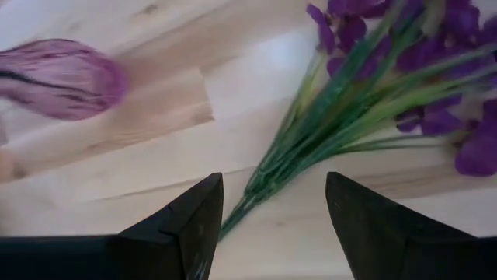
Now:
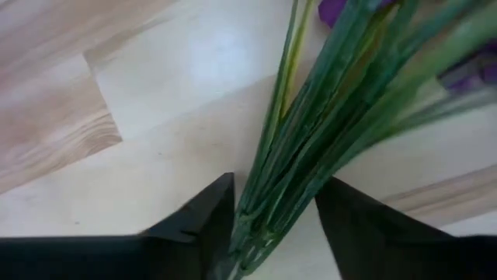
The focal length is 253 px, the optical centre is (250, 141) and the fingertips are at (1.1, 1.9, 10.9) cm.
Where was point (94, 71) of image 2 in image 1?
[204, 78]
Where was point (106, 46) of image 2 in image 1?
[212, 64]
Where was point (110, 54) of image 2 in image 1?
[214, 70]
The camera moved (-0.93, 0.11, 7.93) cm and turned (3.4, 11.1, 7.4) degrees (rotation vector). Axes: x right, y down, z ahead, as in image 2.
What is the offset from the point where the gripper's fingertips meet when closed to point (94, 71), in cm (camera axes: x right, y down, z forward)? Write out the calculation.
Same point in image 1: (204, 78)
Lens distortion: small
Corrected for the turn = (204, 78) rotated by (-3.4, -11.1, -7.4) degrees = (145, 100)
Shift in x = 145 − 94 = 51 px
Pixels from centre = 145 − 250 = -105 px
Depth = (focal length × move right − pixels from centre × move ahead) ÷ shift = (253 × (-0.93) − (-105) × 7.93) ÷ 51 = (-235.29 − (-832.65)) ÷ 51 = 597.36 ÷ 51 = 11.7 cm
Right of the camera = (x − centre x) × depth ÷ focal length = (94 − 250) × 11.7 ÷ 253 = -7.2 cm
Down from the camera = (y − centre y) × depth ÷ focal length = (71 − 141) × 11.7 ÷ 253 = -3.2 cm
Offset = (right, down, depth) − fingertips = (-7.2, -3.2, 11.7) − (1.1, 1.9, 10.9) = (-8.3, -5.1, 0.8) cm
Between the fingers? no
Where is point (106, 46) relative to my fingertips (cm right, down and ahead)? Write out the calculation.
Same point in image 1: (212, 64)
Lens distortion: small
Corrected for the turn = (212, 64) rotated by (-3.4, -11.1, -7.4) degrees = (152, 85)
Shift in x = 152 − 106 = 46 px
Pixels from centre = 152 − 250 = -98 px
Depth = (focal length × move right − pixels from centre × move ahead) ÷ shift = (253 × (-0.93) − (-98) × 7.93) ÷ 46 = (-235.29 − (-777.14)) ÷ 46 = 541.85 ÷ 46 = 11.8 cm
Right of the camera = (x − centre x) × depth ÷ focal length = (106 − 250) × 11.8 ÷ 253 = -6.7 cm
Down from the camera = (y − centre y) × depth ÷ focal length = (46 − 141) × 11.8 ÷ 253 = -4.4 cm
Offset = (right, down, depth) − fingertips = (-6.7, -4.4, 11.8) − (1.1, 1.9, 10.9) = (-7.8, -6.3, 0.9) cm
Between the fingers? no
